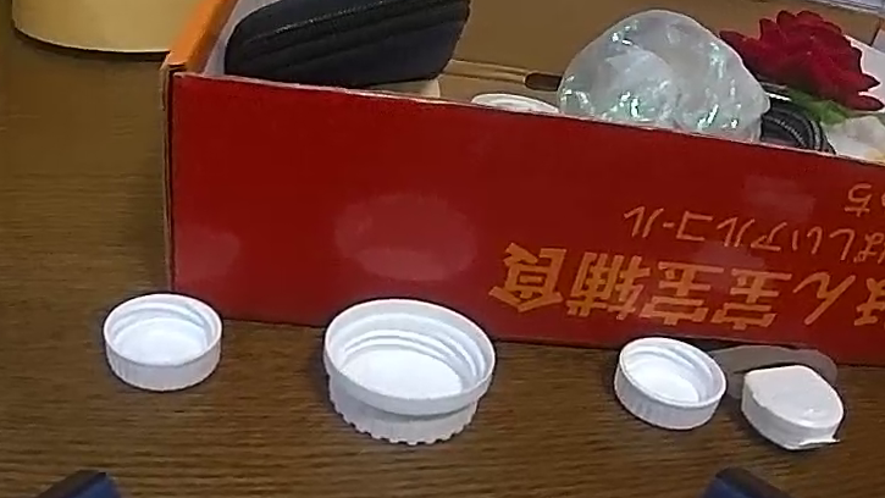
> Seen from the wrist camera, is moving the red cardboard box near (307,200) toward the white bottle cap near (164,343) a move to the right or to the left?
left
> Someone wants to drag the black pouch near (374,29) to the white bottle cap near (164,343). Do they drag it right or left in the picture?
left
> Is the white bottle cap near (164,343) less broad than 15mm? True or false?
false
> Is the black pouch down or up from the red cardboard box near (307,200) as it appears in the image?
up
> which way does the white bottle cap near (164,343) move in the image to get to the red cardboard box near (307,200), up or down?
up
